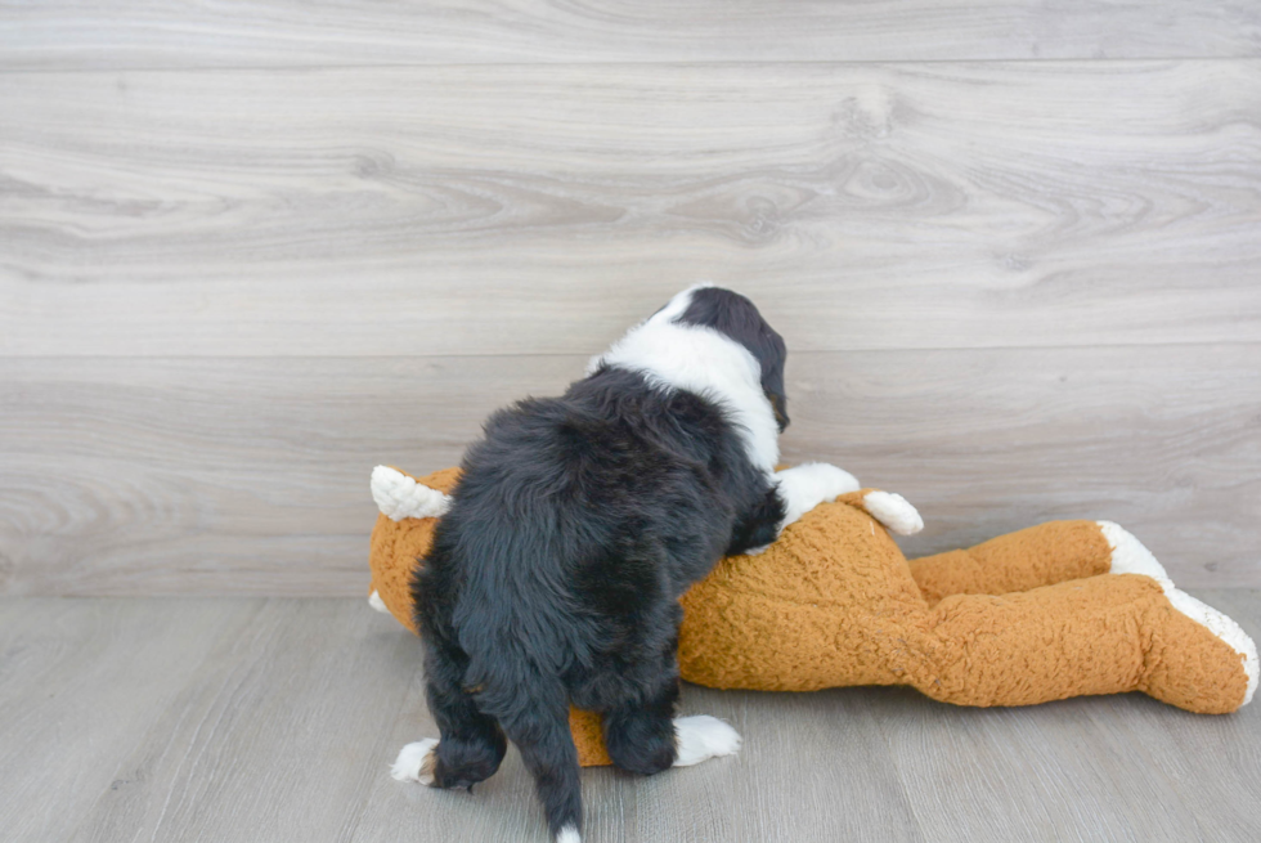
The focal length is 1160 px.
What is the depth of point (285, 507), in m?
0.962
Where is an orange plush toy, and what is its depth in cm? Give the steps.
Position in the image: (910, 614)
Endpoints: (369, 563), (1251, 646)
Apparent span = sqrt((1251 - 369)**2 + (646 - 563)**2) = 886 px
True span ~ 60.0 cm
Distance from the camera = focal length * true span / apparent span = 1160 * 60.0 / 886 = 78.6 cm
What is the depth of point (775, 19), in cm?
86.4
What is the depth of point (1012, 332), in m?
0.911
